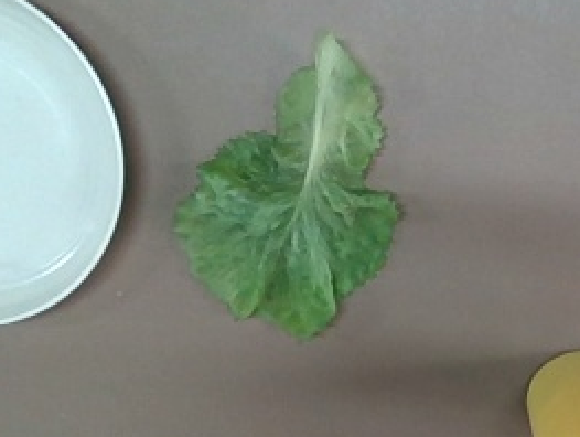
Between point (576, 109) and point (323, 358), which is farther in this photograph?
point (323, 358)

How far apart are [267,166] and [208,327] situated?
0.11m

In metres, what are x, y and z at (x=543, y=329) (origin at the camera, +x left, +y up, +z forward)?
(-0.154, -0.067, 0.500)

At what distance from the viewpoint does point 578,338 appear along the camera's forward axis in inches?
19.55

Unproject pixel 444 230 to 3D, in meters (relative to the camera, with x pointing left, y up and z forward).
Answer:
(-0.092, -0.007, 0.500)

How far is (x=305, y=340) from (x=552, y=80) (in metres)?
0.21

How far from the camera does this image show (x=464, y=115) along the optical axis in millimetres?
487

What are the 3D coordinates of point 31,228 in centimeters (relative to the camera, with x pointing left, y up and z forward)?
(15.0, -0.7, 53.8)

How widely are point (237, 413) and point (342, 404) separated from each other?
0.221 ft

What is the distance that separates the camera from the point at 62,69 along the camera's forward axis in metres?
0.51

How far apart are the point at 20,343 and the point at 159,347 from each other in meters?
0.09

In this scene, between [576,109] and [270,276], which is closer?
[576,109]

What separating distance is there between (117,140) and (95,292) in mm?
100

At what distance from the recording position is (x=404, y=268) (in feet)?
1.67

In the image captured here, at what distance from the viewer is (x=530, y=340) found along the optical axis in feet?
1.65

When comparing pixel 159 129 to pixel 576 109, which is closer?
pixel 576 109

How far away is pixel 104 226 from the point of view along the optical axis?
1.694 feet

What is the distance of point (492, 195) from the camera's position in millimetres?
491

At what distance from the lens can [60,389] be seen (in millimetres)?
561

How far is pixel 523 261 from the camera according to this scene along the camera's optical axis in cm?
49.5

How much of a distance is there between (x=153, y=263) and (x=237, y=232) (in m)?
0.06
